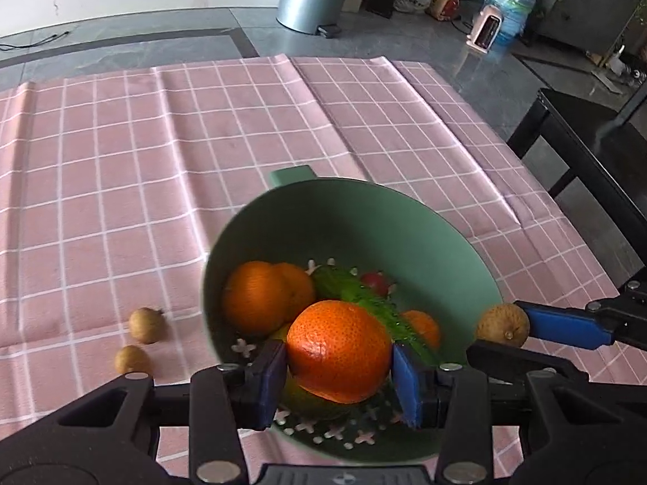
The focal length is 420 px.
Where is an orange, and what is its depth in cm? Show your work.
Position in the image: (337, 350)
Edges: (320, 398), (356, 305)
Apparent span = sqrt((356 - 320)**2 + (398 - 305)**2) = 100 px
Real span ~ 3.5 cm
Distance = focal length * real span / apparent span = 420 * 3.5 / 100 = 14.7 cm
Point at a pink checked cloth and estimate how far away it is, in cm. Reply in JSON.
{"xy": [59, 189], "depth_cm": 30.7}
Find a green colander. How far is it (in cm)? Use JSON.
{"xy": [459, 262], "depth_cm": 30.0}
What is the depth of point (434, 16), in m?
1.98
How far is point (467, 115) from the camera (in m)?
0.58
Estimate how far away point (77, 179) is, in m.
0.32
